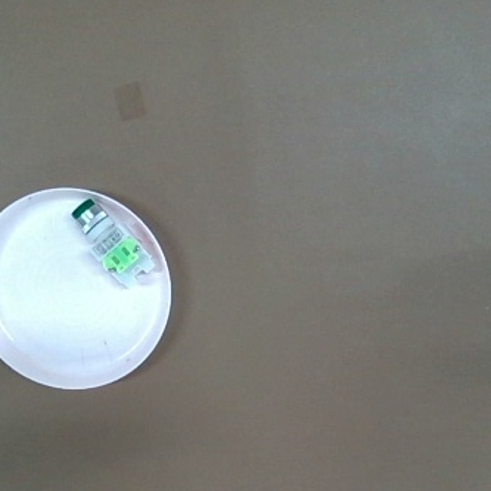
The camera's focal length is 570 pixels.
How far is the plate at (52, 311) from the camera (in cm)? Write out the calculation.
Real span ≈ 18.6 cm
Edge pixels: (70, 187), (70, 388)
Span in the image = 388 - 187 = 201 px
Distance = focal length · real span / span in the image = 570 · 18.6 / 201 = 52.7 cm
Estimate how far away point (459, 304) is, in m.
0.532
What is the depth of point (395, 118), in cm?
50.4
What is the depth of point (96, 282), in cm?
53.4
